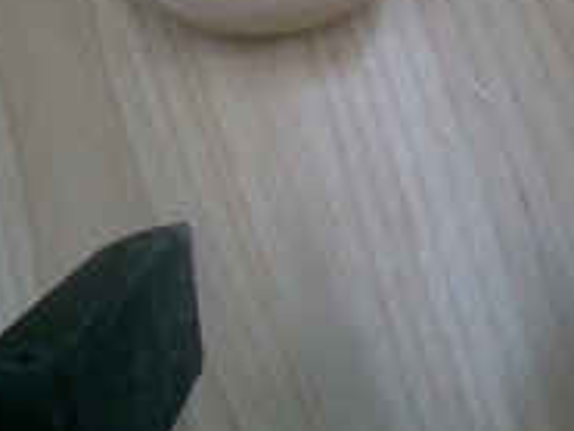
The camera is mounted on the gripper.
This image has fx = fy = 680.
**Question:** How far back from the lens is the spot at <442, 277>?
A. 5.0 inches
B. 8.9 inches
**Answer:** A. 5.0 inches

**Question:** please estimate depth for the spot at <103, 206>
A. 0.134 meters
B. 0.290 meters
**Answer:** A. 0.134 meters

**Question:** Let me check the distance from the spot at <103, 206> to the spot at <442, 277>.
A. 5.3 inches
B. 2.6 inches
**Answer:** B. 2.6 inches

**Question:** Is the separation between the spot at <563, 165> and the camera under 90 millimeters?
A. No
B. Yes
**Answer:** A. No

